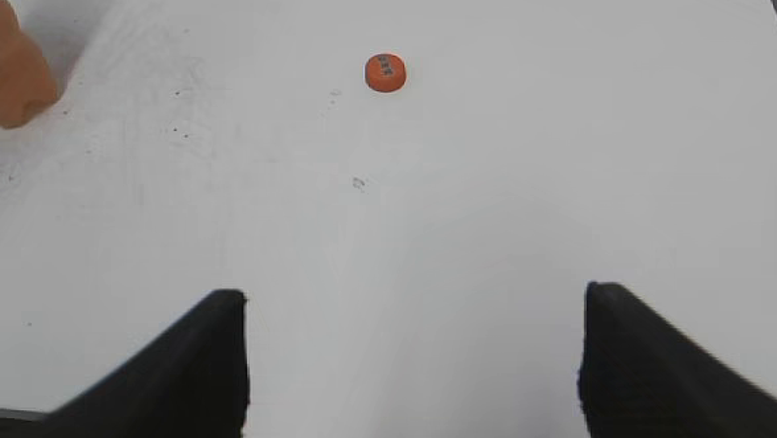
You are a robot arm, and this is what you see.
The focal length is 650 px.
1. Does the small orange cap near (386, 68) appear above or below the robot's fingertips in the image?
above
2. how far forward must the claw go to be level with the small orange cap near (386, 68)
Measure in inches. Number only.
14.1
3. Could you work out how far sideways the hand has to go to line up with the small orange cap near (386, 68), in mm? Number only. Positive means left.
+17
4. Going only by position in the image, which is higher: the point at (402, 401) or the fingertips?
the fingertips
